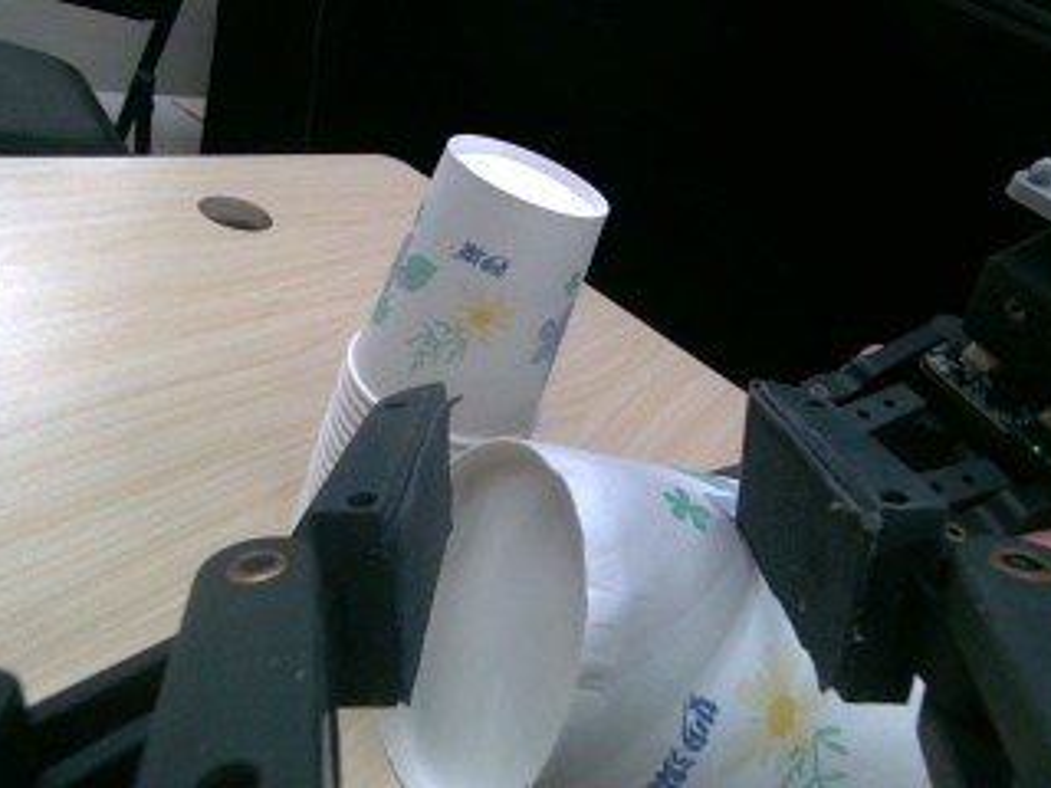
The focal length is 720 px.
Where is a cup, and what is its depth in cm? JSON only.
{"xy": [464, 329], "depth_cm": 21.3}
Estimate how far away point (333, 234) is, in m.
0.534
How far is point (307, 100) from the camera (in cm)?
147.2
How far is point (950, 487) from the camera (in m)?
0.174
